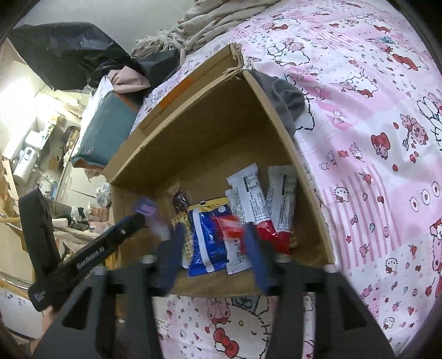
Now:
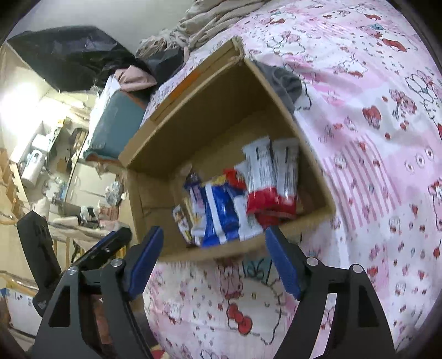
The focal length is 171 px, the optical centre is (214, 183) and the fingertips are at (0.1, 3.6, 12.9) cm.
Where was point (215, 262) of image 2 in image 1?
[202, 290]
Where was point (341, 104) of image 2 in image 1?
[348, 128]
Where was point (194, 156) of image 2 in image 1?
[184, 172]
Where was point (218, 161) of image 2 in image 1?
[208, 182]
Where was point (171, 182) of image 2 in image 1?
[157, 200]
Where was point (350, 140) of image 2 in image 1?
[355, 170]
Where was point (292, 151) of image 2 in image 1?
[290, 181]
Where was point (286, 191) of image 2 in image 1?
[281, 225]
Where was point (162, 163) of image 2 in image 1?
[149, 179]
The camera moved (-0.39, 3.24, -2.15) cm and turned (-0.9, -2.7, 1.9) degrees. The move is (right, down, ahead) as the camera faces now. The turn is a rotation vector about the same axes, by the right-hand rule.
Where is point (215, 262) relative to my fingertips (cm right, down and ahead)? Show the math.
In image 1: (202, 290)
Lens distortion: too large to triangulate
Depth ≈ 26.5 cm
Right of the camera ≈ 0.3 cm
Down from the camera ≈ 13.2 cm
From the fingertips = (right, down, depth) − fingertips = (0.3, 13.2, 26.5) − (0.1, 3.6, 12.9) = (0.2, 9.6, 13.6) cm
Between the fingers? no
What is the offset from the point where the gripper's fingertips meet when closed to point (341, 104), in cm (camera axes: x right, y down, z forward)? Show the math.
In image 1: (348, 128)
Lens distortion: too large to triangulate
Depth ≈ 17.0 cm
Right of the camera ≈ 17.9 cm
Down from the camera ≈ -11.1 cm
From the fingertips = (right, down, depth) − fingertips = (17.9, -11.1, 17.0) − (0.1, 3.6, 12.9) = (17.8, -14.7, 4.1) cm
Between the fingers? no
